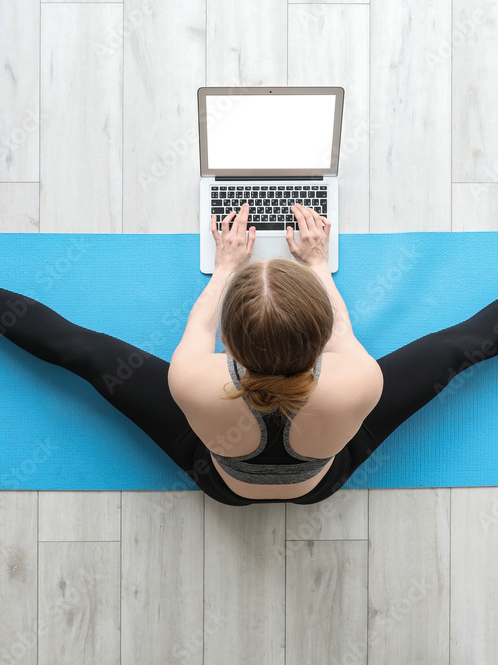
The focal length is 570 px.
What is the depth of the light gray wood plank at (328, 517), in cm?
145.0
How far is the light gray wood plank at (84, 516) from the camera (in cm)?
144.3
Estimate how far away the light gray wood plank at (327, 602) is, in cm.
144.7
